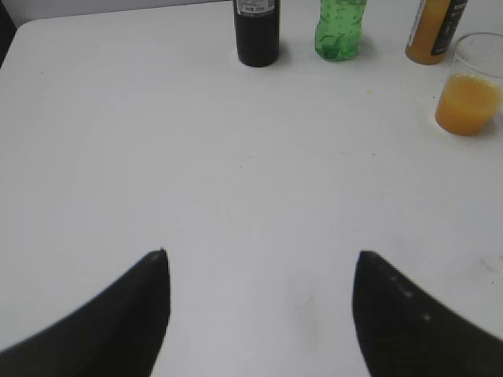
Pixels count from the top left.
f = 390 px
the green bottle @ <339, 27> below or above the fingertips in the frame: Above.
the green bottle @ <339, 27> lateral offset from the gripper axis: Right 106 mm.
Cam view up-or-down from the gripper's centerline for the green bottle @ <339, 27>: Up.
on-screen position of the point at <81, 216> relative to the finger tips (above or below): Above.
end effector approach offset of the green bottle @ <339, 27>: 426 mm.
